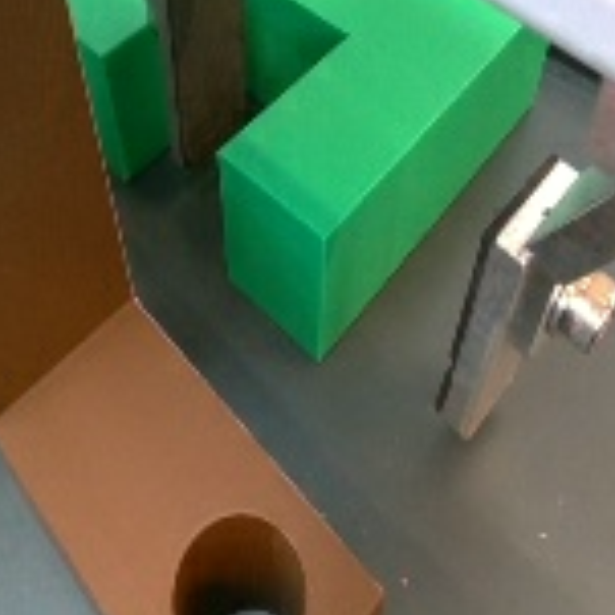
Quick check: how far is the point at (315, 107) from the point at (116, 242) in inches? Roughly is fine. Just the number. 2
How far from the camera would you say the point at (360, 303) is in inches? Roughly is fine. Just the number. 6
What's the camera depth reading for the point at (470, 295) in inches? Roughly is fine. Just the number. 5
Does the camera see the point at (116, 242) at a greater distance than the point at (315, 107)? no
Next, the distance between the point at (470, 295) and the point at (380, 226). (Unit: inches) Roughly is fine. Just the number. 1
